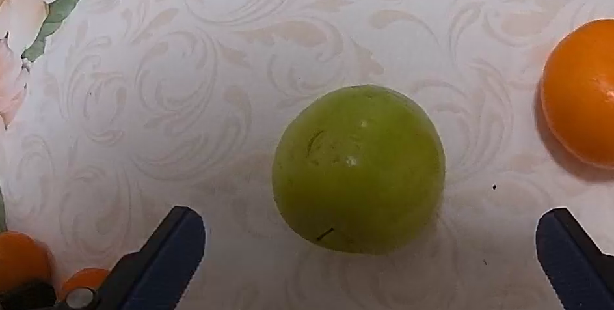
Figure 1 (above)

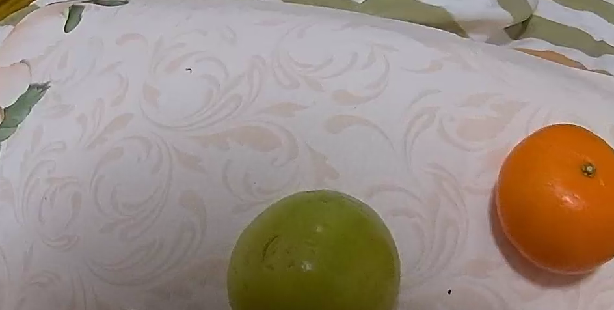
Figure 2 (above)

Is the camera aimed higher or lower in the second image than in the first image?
Higher
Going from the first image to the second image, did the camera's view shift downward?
No
